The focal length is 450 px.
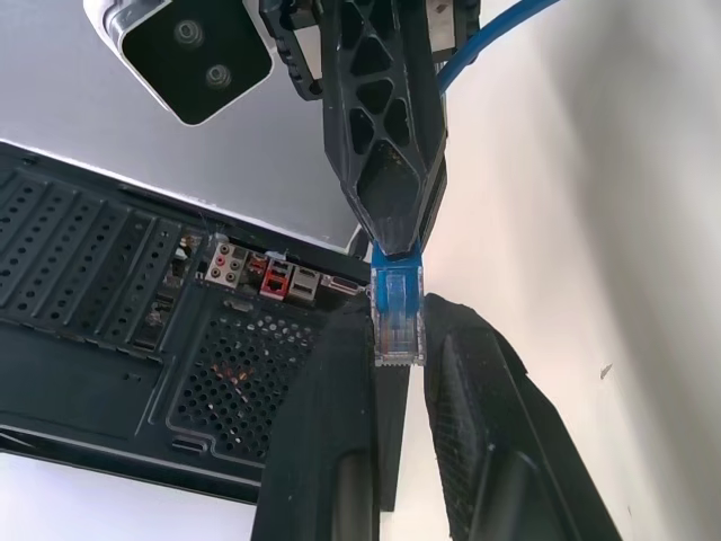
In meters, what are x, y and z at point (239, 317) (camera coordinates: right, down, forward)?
(-0.089, 0.032, 0.327)

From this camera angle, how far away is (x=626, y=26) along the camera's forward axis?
210mm

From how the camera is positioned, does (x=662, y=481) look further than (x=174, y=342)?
No

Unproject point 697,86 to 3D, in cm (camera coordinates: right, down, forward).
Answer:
(12.3, -6.9, 15.9)

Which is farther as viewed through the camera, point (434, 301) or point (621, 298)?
point (621, 298)

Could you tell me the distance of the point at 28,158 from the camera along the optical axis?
0.338m

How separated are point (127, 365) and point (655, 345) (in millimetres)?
290

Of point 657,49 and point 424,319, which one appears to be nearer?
point 424,319

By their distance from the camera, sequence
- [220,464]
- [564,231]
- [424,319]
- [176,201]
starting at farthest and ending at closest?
[176,201], [220,464], [564,231], [424,319]

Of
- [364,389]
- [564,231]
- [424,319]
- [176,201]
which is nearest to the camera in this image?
[364,389]

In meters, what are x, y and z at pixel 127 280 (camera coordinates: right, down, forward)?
(-0.165, 0.004, 0.315)

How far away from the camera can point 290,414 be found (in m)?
0.065

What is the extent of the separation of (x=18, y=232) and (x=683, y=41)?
396 millimetres

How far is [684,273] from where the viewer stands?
144mm

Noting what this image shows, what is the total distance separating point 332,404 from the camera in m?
0.065

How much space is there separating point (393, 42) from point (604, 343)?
0.441ft

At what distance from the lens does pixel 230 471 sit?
280 mm

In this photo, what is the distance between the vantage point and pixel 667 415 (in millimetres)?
135

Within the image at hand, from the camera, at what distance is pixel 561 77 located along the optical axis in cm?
25.4

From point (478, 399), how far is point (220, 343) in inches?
10.84

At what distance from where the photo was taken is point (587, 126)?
216 millimetres

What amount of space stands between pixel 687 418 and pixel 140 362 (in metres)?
0.291

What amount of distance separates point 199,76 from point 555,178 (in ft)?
0.586
